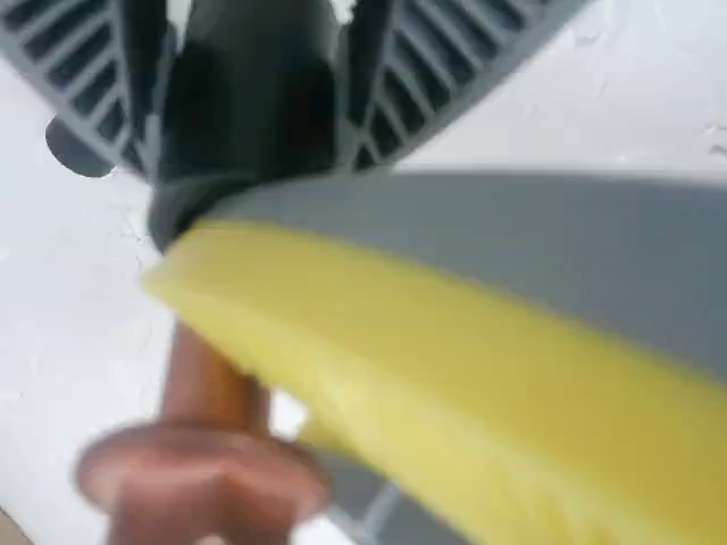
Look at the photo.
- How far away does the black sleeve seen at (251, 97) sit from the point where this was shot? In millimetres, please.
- 110 millimetres
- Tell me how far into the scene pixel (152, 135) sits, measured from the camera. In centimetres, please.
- 11.8 centimetres
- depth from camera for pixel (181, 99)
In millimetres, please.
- 114 millimetres
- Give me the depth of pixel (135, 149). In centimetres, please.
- 12.1 centimetres
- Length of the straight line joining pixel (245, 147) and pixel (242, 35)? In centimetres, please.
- 2.6 centimetres
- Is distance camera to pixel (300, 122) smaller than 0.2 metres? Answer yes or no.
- Yes
